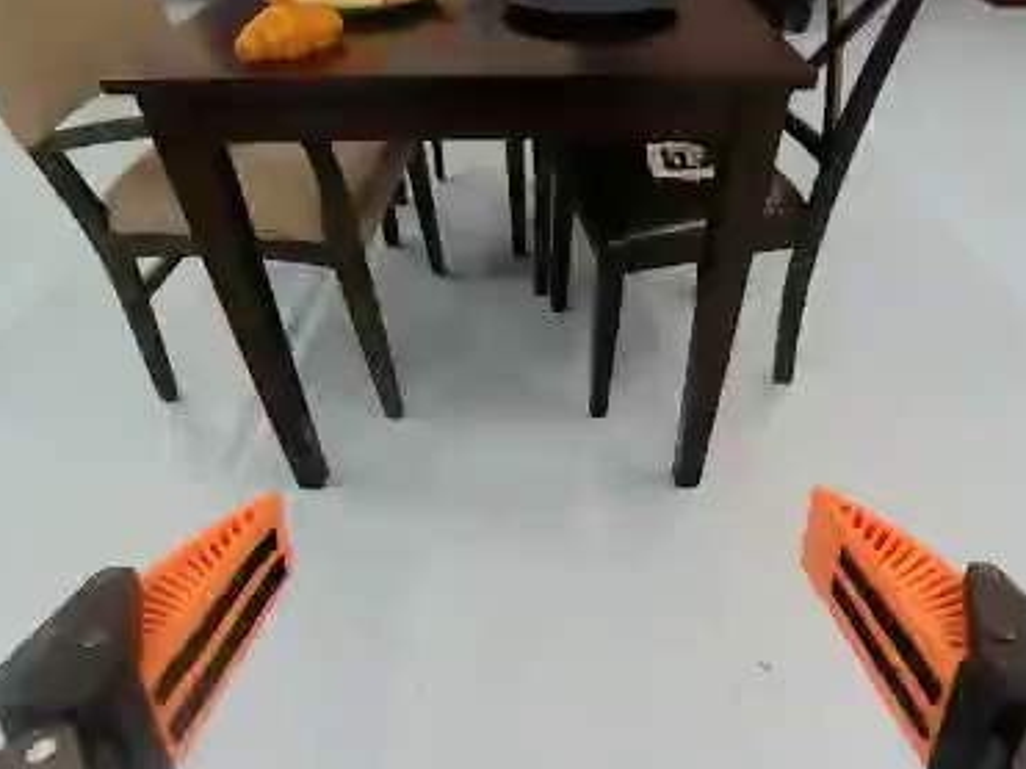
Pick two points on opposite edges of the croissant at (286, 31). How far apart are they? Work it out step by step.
True size ~ 12.3 cm
Edge pixels: (237, 36), (342, 27)
Size in pixels = sqrt((342 - 237)**2 + (36 - 27)**2) = 105 px
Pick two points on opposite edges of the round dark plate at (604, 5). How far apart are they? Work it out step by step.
True size ~ 22.1 cm
Edge pixels: (507, 5), (673, 5)
Size in pixels = 673 - 507 = 166 px
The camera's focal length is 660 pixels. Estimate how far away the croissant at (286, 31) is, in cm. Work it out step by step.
Depth = focal length * true size / size in pixels = 660 * 12.3 / 105 = 77.3 cm
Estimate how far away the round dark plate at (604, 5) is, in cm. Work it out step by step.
Depth = focal length * true size / size in pixels = 660 * 22.1 / 166 = 87.9 cm
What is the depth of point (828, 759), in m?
0.847
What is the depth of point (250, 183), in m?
1.067
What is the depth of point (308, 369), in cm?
141.7
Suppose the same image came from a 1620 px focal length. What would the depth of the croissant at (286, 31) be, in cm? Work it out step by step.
Depth = focal length * true size / size in pixels = 1620 * 12.3 / 105 = 189.8 cm
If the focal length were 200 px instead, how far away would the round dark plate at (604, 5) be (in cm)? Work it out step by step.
Depth = focal length * true size / size in pixels = 200 * 22.1 / 166 = 26.6 cm
